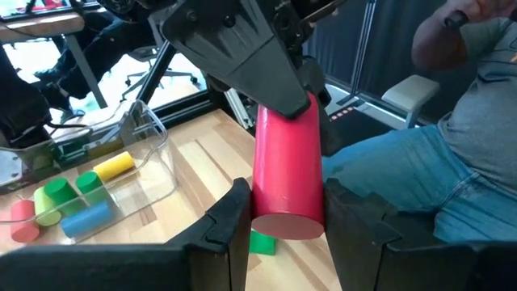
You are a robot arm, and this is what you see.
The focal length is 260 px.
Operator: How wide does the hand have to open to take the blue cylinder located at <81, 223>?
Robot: For the blue cylinder located at <81, 223>, the width is 3 centimetres.
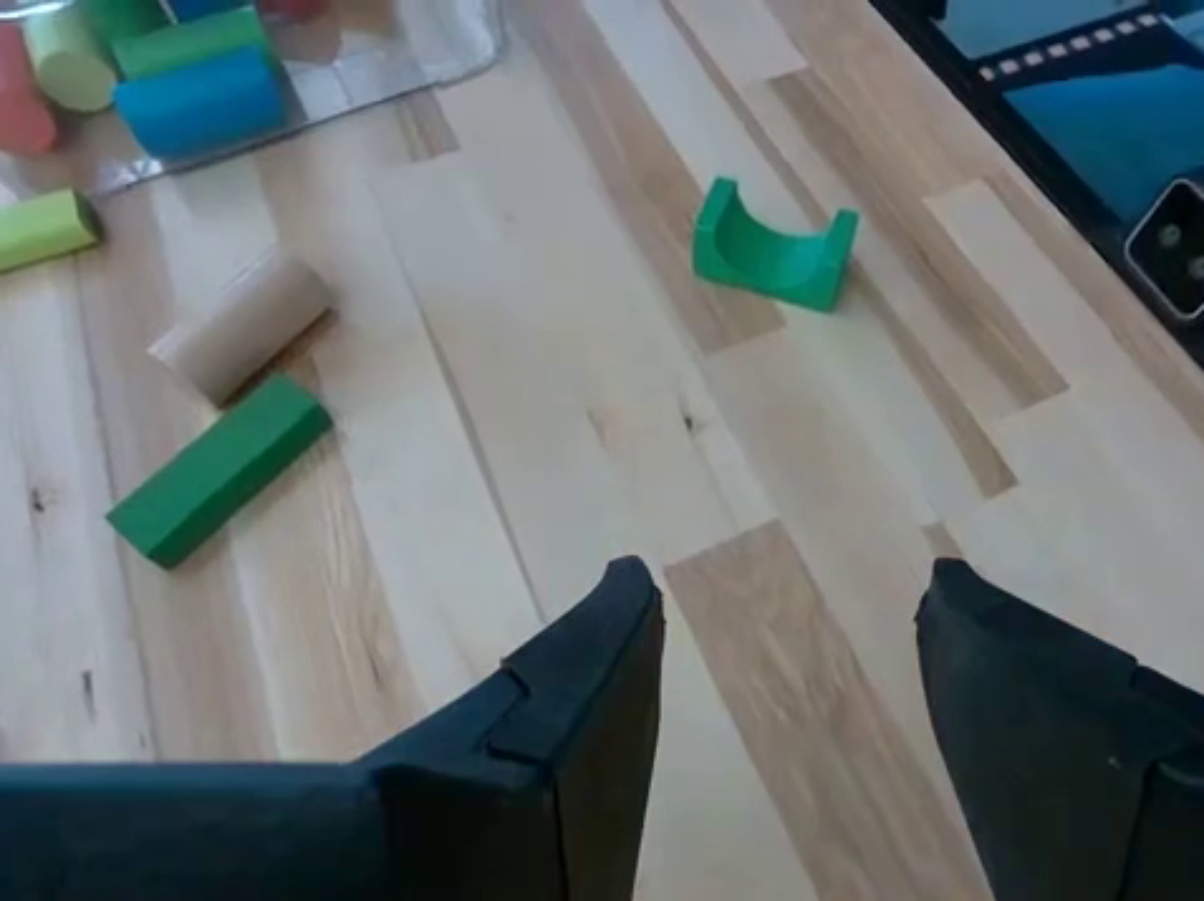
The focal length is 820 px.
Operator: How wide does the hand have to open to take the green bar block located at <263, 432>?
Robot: For the green bar block located at <263, 432>, the width is 3 centimetres.
